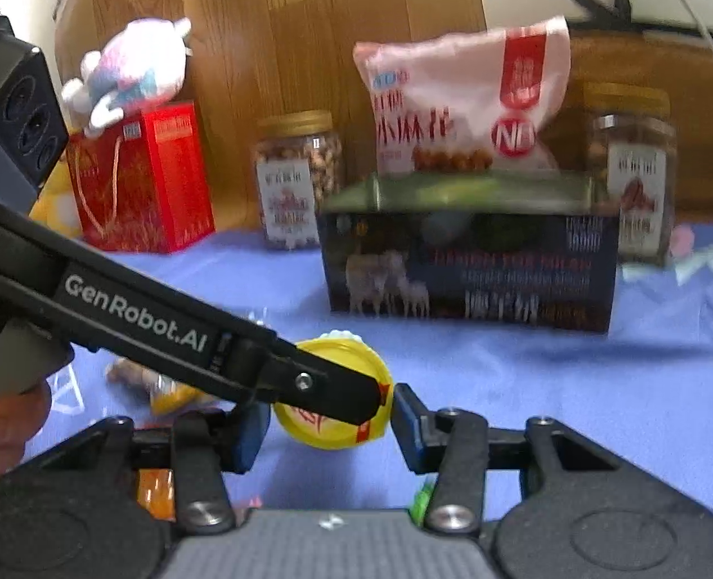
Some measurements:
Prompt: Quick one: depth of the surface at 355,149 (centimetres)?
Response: 50.5 cm.

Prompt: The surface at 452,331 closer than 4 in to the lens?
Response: Nope.

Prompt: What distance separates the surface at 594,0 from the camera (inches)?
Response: 12.9 in.

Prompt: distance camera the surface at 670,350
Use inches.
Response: 8.2 in.

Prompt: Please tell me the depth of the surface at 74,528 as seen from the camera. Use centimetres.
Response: 4.3 cm.

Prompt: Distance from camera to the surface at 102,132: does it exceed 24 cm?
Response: Yep.

